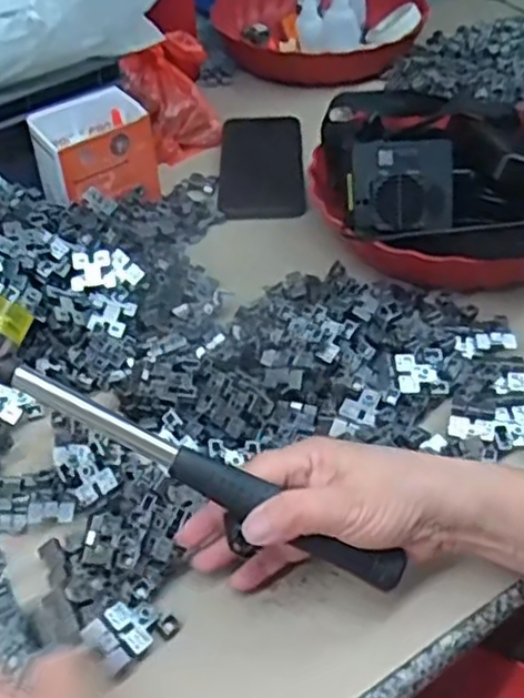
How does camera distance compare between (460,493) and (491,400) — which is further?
(491,400)

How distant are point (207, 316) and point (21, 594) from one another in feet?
0.778

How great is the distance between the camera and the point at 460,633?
0.400 meters

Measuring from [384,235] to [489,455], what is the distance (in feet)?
0.601

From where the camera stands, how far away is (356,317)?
51.4 cm

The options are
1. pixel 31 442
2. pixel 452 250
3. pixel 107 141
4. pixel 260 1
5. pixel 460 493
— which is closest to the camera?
pixel 460 493

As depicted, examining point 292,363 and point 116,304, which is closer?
point 292,363

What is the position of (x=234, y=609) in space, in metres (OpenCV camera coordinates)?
(-0.015, 0.145, 0.410)

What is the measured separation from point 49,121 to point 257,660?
0.453 metres

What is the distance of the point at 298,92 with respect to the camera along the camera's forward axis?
85.8cm

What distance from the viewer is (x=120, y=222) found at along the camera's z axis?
60.3 centimetres

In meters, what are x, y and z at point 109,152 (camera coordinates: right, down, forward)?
(-0.124, -0.158, 0.615)

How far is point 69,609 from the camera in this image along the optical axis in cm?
39.7

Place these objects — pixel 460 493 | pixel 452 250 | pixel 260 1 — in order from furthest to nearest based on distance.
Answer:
pixel 260 1, pixel 452 250, pixel 460 493

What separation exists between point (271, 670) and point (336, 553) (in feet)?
0.261

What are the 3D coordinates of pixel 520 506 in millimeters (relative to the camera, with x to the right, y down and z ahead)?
(128, 79, 374)

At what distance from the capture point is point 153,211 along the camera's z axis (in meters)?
0.637

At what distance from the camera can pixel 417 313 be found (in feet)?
1.893

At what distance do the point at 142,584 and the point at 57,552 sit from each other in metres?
0.059

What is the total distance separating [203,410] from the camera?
19.45 inches

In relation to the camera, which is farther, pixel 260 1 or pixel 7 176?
pixel 260 1

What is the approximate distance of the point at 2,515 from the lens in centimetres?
45.2

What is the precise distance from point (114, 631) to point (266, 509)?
0.106 meters
